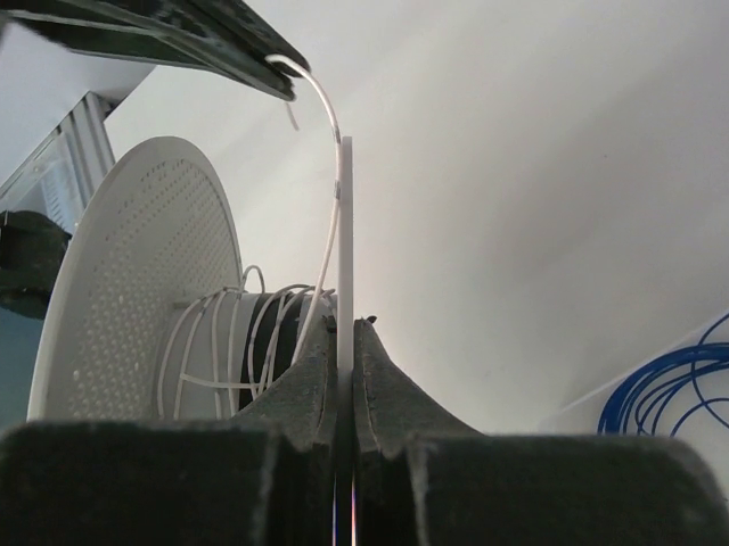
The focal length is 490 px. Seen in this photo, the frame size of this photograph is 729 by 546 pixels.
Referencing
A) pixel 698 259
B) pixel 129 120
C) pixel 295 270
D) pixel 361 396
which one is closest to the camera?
pixel 361 396

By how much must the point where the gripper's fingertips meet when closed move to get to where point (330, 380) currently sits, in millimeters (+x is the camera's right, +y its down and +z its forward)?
(-1, 4, -54)

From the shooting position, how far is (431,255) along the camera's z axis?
38.8 cm

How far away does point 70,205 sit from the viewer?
628 mm

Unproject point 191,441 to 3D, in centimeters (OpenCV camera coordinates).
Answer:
(-1.2, 1.1, 3.3)

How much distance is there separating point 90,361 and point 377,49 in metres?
0.420

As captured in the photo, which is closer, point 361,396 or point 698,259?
point 361,396

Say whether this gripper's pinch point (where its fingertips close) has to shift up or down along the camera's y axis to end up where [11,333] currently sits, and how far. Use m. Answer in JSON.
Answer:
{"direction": "down", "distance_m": 0.062}

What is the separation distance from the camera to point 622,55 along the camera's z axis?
1.164ft

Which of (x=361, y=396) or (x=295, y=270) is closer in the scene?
(x=361, y=396)

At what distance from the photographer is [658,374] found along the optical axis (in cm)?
30.0

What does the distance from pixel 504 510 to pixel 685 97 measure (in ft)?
1.265

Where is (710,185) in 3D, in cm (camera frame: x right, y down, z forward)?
(21.7, -5.5, 31.2)

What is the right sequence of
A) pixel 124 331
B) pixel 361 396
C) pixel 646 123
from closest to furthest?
pixel 361 396 < pixel 124 331 < pixel 646 123

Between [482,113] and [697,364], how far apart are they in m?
0.233

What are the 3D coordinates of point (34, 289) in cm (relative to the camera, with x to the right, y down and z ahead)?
(-29.6, 1.5, 42.9)

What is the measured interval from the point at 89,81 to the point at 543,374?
672mm

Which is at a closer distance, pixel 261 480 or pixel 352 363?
pixel 261 480

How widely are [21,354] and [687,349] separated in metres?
0.698

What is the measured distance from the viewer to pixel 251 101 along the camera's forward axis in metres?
0.521

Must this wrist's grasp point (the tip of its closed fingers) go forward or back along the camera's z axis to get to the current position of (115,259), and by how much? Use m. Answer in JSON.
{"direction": "back", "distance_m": 0.020}

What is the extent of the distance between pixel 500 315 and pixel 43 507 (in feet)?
1.130

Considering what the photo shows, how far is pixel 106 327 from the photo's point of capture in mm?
124

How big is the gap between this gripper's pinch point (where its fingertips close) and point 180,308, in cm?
6.2

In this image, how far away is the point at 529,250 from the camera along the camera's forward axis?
0.354 m

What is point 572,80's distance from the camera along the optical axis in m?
0.368

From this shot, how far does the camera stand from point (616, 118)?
0.347 meters
